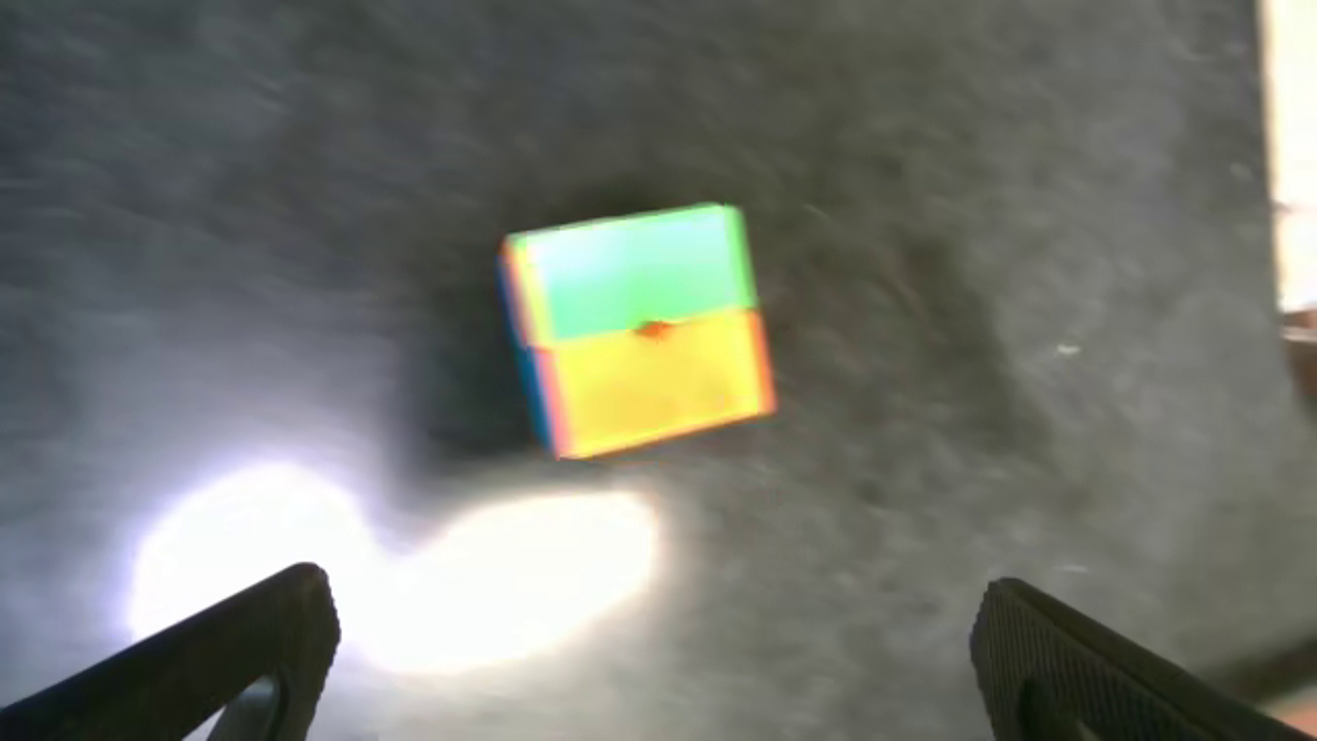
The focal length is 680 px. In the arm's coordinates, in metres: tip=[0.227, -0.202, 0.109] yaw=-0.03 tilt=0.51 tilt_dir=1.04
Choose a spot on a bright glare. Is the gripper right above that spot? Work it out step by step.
Bright glare: at (392, 577)
Where the gripper would land: (569, 459)
Error right in the image ≈ -0.050 m
Error up in the image ≈ -0.033 m
Image right, in the arm's axes = (cos(yaw), sin(yaw)) = (cos(-0.03), sin(-0.03)) = (1.000, -0.030)
Image up, in the arm's axes = (-sin(yaw), cos(yaw)) = (0.030, 1.000)
Move = error right * image right + error up * image up = -0.050 * (1.000, -0.030) + (-0.033) * (0.030, 1.000) = (-0.051, -0.032) m
New position = tip + move = (0.227, -0.202) + (-0.051, -0.032) = (0.176, -0.234) m
Length of the move = sqrt((-0.051)^2 + (-0.032)^2) = 0.060 m
Lined up (within 0.02 m)? 0.060 >= 0.02, so no
